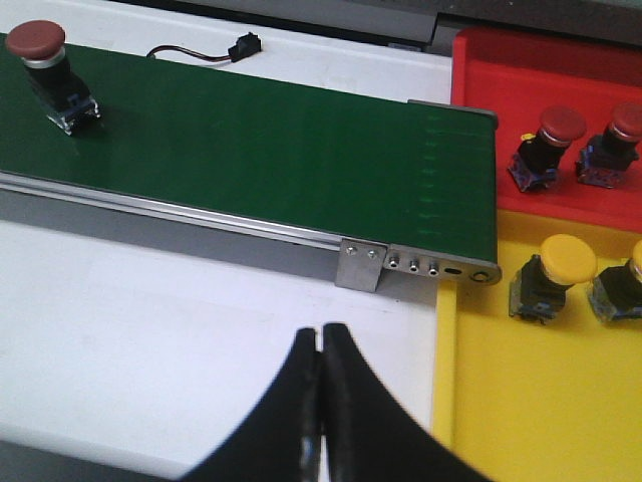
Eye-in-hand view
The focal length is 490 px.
Question: What is the distance between the spot at pixel (278, 276) and the spot at pixel (312, 336), measured point to point? I need it in cm. A rough figure will do.
Answer: about 30 cm

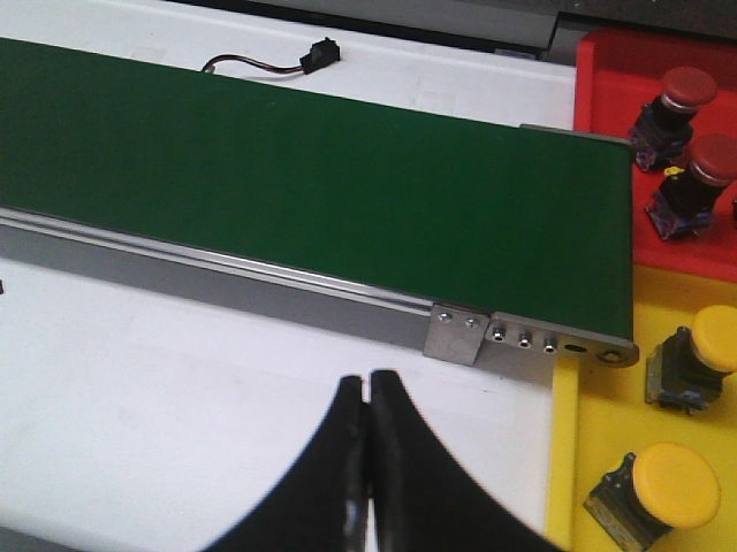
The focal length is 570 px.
Question: What is the distance between the spot at pixel (364, 129) and the spot at pixel (651, 376), measured point to point? I need it in cm. A rough figure will do.
Answer: about 24 cm

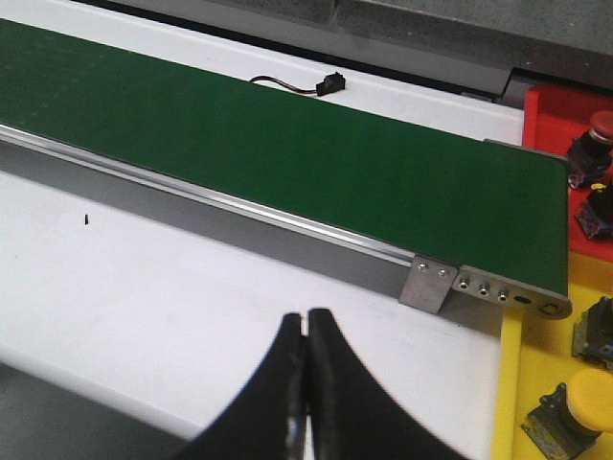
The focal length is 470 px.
Question: What is the distance between the spot at pixel (555, 194) and the spot at pixel (50, 46), measured point to point? I need it in cm. A rough figure will do.
Answer: about 53 cm

